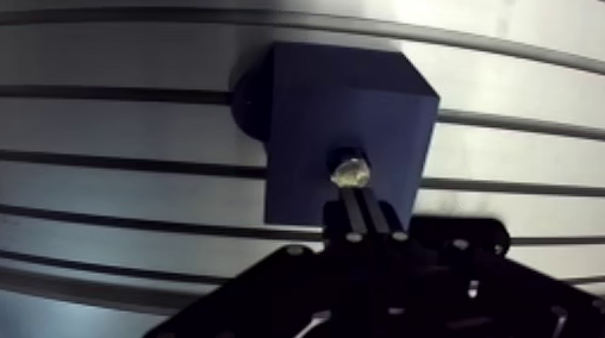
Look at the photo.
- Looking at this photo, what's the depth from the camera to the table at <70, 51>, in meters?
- 0.243 m, roughly.
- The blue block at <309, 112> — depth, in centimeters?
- Somewhere near 19.7 cm.
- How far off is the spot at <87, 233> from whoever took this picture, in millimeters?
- Approximately 315 mm.
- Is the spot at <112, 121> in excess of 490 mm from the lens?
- No
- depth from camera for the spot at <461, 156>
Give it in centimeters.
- 29.3 cm, roughly.
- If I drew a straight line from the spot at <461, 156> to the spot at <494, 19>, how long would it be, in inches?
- My estimate is 3.7 in.
